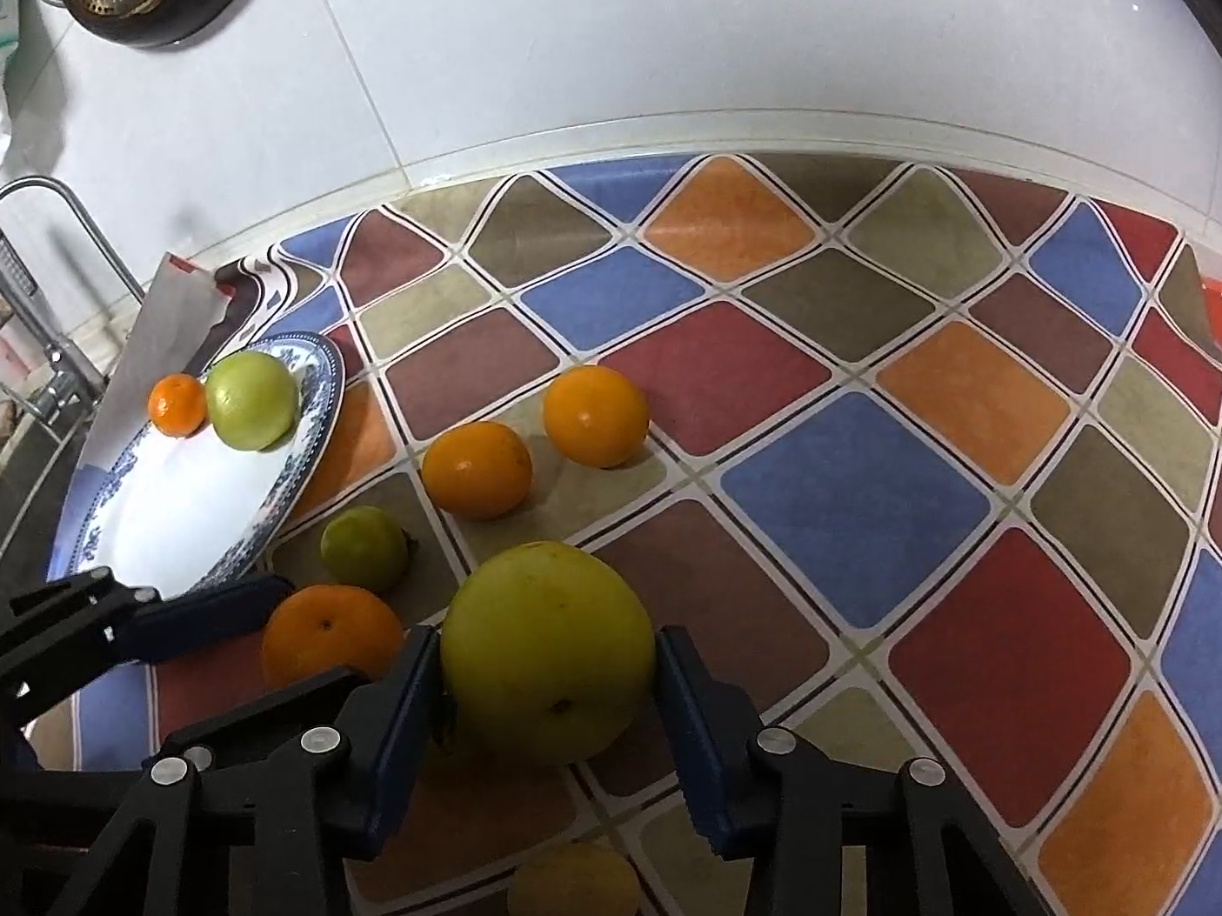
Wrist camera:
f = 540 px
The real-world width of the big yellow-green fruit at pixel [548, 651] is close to 0.045 m.
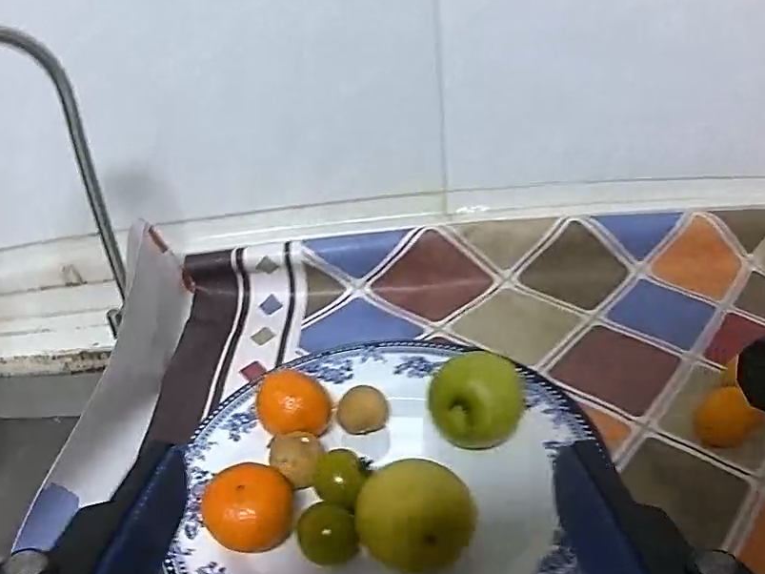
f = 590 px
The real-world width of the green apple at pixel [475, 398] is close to 0.049 m.
